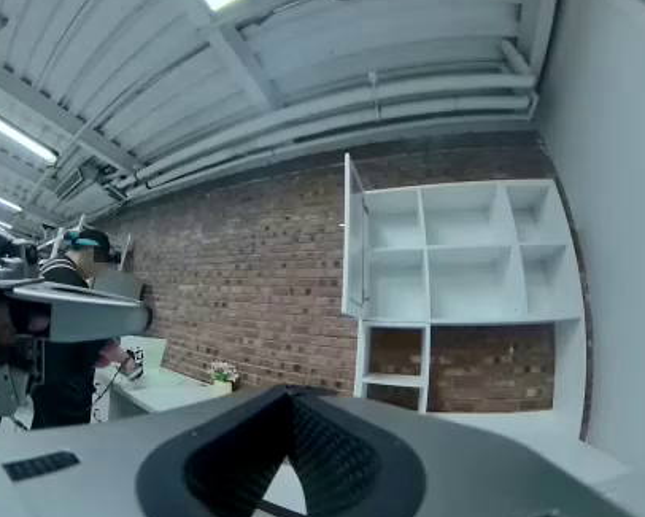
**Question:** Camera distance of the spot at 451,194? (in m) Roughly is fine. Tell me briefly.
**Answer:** Around 1.2 m.

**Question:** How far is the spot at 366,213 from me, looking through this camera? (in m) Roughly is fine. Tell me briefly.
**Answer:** I'd estimate 1.2 m.

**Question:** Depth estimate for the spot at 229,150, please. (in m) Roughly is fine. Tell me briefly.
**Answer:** The depth is 1.8 m.

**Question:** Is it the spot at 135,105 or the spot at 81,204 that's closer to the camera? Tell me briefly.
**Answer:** The spot at 135,105 is closest.

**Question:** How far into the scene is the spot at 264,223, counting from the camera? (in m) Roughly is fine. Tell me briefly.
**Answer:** The spot at 264,223 sits about 1.8 m away.

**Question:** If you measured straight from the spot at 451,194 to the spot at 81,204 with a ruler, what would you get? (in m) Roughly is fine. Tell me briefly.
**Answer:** I get 4.5 m.

